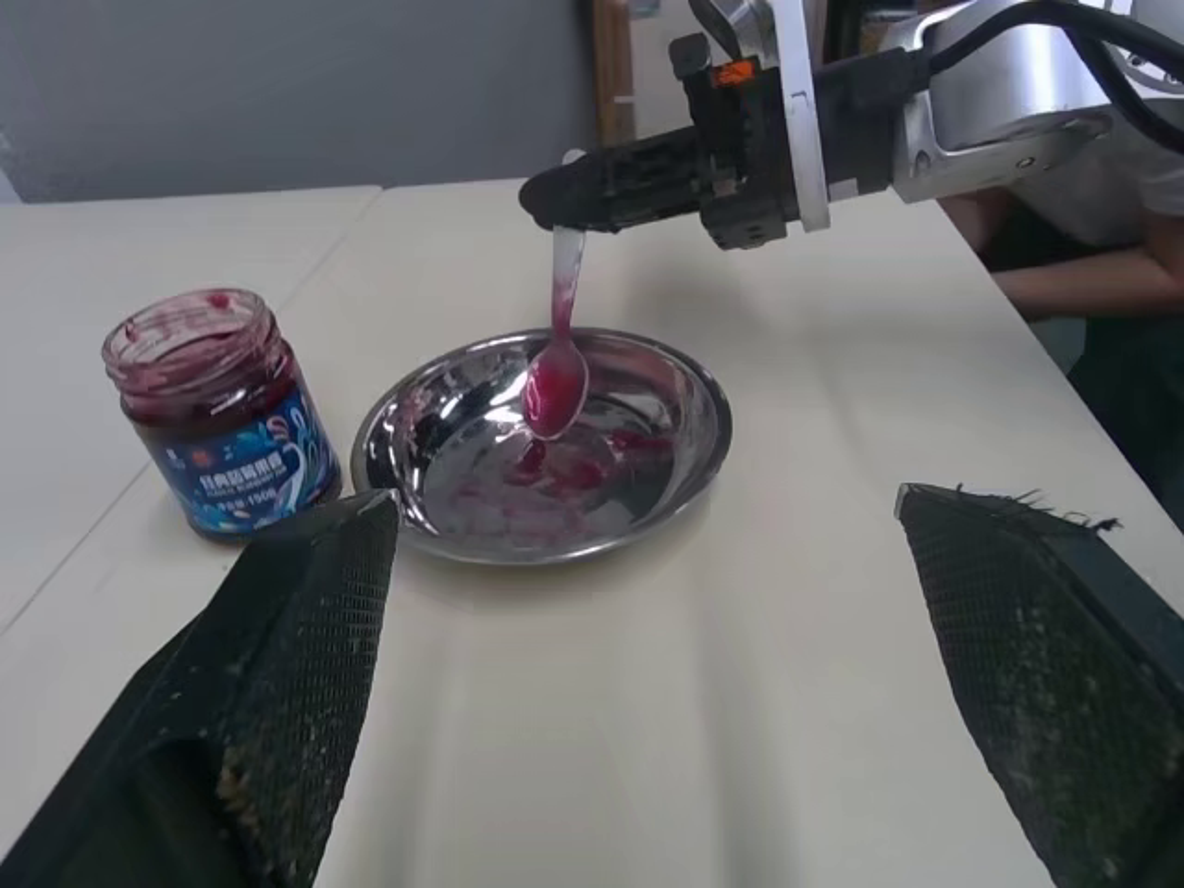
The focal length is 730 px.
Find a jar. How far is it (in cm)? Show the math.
Position in the image: (204, 369)
Opposite edges: (145, 444), (300, 375)
Size in pixels = √((300 - 145)² + (444 - 375)²) = 170 px
True size ≈ 5.7 cm
Distance = focal length · true size / size in pixels = 730 · 5.7 / 170 = 24.5 cm
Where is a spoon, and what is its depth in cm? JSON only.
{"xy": [557, 374], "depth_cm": 30.8}
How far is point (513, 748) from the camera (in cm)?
20.0
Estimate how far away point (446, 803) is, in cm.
18.9
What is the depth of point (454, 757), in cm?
19.9
